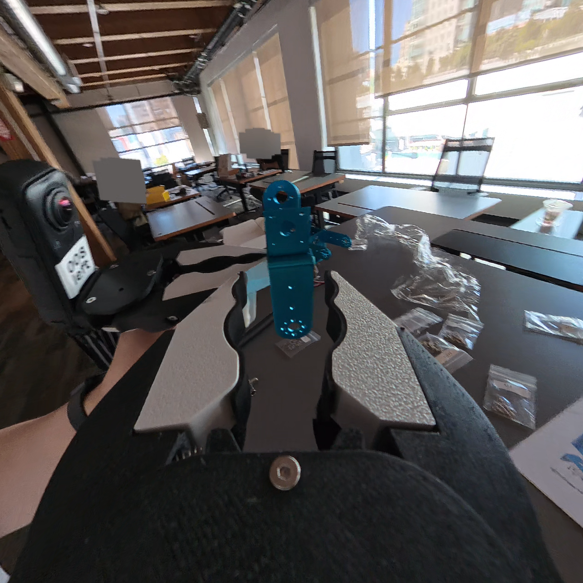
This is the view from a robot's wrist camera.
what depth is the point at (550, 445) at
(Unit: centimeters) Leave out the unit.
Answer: 23
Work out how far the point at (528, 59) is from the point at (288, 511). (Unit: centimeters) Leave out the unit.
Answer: 399
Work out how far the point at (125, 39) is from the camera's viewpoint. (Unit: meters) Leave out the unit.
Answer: 4.89
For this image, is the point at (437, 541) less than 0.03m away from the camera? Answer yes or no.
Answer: no
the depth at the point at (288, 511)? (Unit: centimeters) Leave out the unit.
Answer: 4
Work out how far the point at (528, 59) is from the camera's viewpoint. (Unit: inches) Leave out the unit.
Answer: 97
